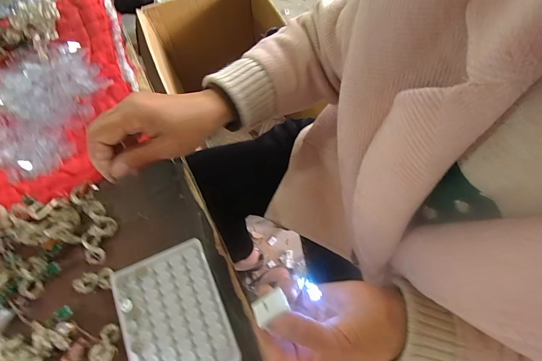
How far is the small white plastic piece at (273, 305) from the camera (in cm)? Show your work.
Opposite edges: (254, 317), (286, 296)
True size ≈ 3.0 cm
Size in the image = √((286 − 254)² + (317 − 296)²) = 38 px
Focal length ≈ 290 px
Depth = focal length × true size ÷ size in the image = 290 × 3.0 ÷ 38 = 22.9 cm
